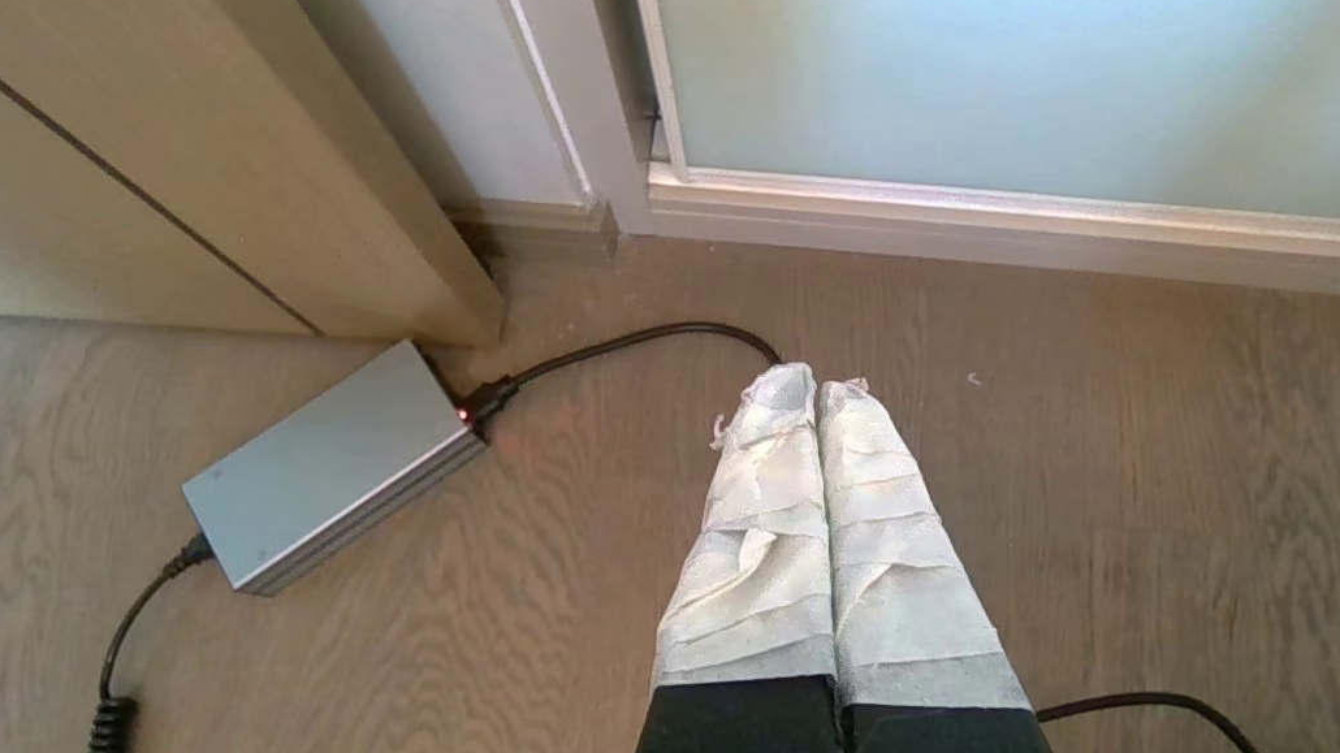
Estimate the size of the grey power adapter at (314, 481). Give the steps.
Physical size ≈ 21.1 cm
Endpoints: (212, 549), (447, 393)
Apparent size = sqrt((447 - 212)^2 + (549 - 393)^2) = 282 px
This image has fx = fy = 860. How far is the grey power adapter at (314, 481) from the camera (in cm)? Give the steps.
Distance from the camera = focal length * physical size / apparent size = 860 * 21.1 / 282 = 64.3 cm
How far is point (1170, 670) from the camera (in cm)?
64.5
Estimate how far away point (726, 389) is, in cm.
72.3
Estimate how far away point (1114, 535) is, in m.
0.68
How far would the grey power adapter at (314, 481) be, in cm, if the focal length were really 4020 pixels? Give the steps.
Distance from the camera = focal length * physical size / apparent size = 4020 * 21.1 / 282 = 300.8 cm
